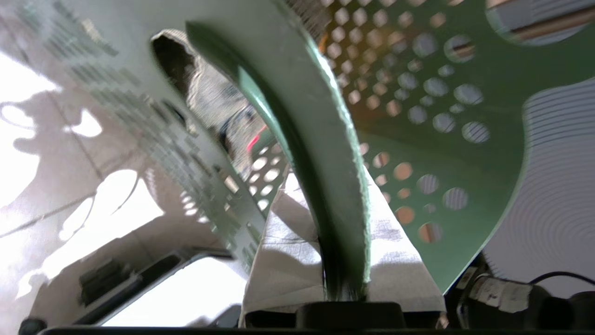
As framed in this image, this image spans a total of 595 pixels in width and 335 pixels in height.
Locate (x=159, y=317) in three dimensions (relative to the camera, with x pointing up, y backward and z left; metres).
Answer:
(-0.185, -0.377, 0.175)

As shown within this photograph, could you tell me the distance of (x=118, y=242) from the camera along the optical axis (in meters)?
0.58

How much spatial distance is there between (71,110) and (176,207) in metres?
0.26

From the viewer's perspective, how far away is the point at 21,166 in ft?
1.64

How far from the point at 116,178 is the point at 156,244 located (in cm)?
15.8

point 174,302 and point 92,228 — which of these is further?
point 92,228

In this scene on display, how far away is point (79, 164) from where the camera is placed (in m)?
0.55

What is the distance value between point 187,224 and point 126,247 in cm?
12.6

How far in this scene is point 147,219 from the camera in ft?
2.03

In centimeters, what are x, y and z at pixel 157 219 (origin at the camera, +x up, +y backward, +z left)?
(-10.4, -63.0, 29.5)

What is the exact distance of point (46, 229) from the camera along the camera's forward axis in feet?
1.69

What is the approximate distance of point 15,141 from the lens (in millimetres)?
496

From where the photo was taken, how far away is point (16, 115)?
1.631 feet

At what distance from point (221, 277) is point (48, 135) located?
400 mm

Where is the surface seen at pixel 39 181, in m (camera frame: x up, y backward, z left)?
(-0.020, -0.513, 0.444)

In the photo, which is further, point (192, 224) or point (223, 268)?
point (192, 224)

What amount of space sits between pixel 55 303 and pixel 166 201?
24.9cm

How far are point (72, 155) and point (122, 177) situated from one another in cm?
9.0

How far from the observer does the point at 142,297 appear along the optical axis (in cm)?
36.4

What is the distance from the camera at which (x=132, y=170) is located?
0.60 m
